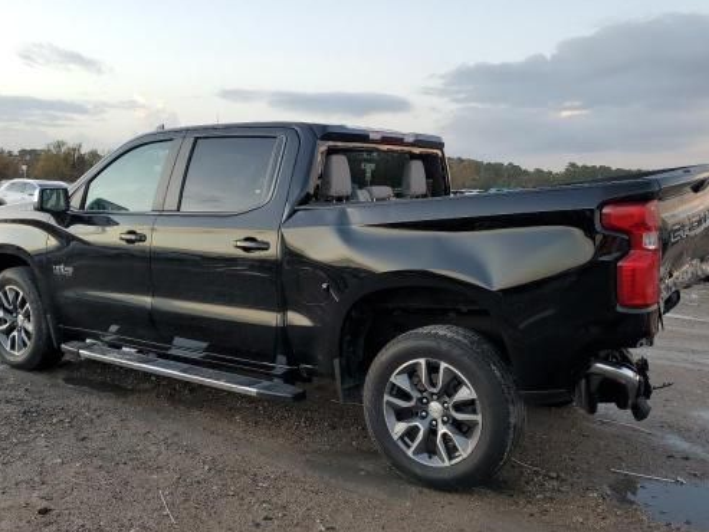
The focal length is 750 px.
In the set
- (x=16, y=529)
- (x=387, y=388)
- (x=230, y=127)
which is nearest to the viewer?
(x=16, y=529)

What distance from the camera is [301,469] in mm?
4170

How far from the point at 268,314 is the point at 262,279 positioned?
0.21m

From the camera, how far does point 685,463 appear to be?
435cm

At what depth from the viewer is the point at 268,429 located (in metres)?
4.83

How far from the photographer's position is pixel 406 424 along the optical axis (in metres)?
3.94

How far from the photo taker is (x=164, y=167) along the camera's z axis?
5.18 meters

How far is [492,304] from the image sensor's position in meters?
3.70

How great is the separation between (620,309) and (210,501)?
86.5 inches

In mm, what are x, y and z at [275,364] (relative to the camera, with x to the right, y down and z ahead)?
(-481, 600, 4531)

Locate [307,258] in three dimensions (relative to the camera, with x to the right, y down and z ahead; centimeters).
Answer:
(-27, -4, 429)

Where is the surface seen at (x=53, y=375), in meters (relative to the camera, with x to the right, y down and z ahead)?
(-2.40, 0.88, 5.98)

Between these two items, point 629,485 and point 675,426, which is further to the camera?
point 675,426

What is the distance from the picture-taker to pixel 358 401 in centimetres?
440

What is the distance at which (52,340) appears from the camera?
5892 millimetres

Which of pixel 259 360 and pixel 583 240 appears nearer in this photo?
pixel 583 240

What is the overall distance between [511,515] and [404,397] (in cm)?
81

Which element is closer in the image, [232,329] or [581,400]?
[581,400]

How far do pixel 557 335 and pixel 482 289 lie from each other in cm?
42

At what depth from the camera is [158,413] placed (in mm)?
5098

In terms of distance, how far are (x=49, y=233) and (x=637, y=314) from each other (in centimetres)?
439

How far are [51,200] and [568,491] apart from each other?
418 centimetres

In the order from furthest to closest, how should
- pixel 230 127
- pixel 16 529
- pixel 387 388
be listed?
pixel 230 127 → pixel 387 388 → pixel 16 529
